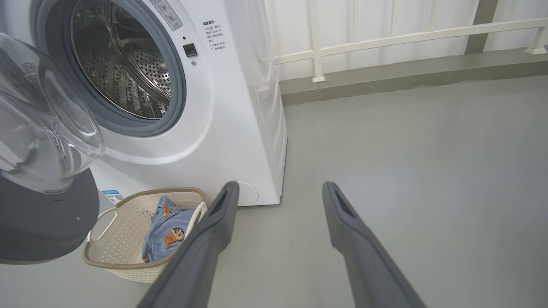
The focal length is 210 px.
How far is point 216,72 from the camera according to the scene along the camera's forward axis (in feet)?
1.257

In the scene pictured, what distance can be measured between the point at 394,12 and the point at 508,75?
0.600m

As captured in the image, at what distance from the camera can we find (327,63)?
118.9cm

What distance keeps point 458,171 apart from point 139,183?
0.902 metres

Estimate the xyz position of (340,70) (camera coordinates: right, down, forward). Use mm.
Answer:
(377, -483, 1209)

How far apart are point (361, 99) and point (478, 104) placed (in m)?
0.464

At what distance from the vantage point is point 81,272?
0.577 meters

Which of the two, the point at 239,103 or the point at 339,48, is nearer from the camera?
the point at 239,103

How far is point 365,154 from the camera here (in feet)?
2.397

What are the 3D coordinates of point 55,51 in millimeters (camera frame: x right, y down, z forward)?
(-456, -215, 415)

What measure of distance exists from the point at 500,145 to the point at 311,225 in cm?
64.3

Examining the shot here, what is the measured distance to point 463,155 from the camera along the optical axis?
0.625m

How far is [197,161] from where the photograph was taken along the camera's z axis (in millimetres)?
525

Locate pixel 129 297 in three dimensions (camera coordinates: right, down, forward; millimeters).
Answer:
(-346, 341, 492)

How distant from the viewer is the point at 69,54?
0.451 meters

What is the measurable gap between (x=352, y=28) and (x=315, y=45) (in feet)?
0.629

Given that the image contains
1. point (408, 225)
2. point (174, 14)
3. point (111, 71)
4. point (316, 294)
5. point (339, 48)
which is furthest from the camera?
point (339, 48)

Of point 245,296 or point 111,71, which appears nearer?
point 245,296

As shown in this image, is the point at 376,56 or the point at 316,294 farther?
the point at 376,56

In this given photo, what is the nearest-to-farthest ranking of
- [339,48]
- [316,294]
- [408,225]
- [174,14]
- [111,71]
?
[174,14] < [316,294] < [408,225] < [111,71] < [339,48]

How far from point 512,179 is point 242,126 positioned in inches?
27.35

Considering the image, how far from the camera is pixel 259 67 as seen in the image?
1.616ft

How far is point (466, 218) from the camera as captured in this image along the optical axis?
1.543 ft
